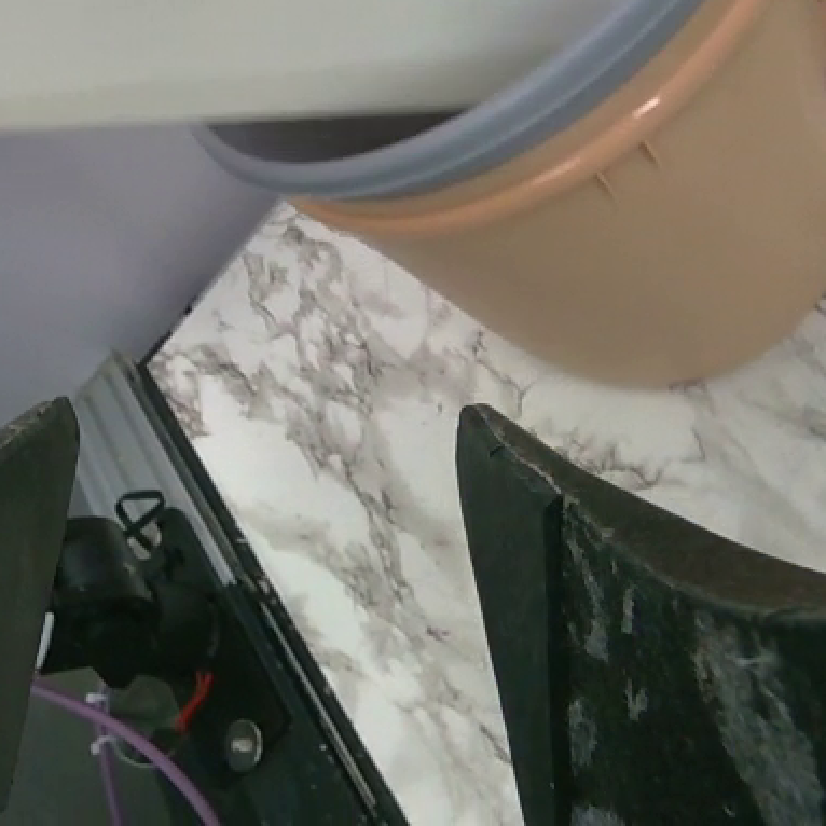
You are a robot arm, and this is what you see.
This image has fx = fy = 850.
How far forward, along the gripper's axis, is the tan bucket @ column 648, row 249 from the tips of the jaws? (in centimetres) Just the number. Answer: 13.9
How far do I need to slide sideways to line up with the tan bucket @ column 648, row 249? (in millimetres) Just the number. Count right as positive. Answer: 138
